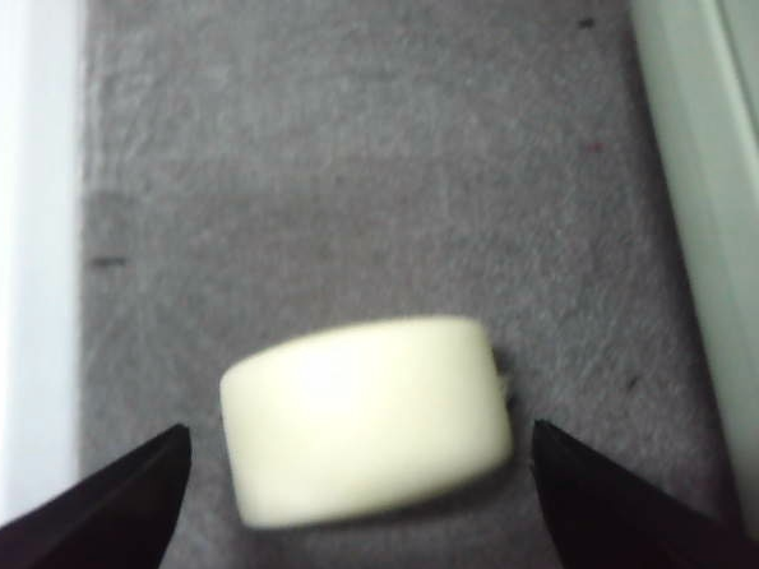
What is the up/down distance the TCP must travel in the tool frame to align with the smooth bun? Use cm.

1.0 up

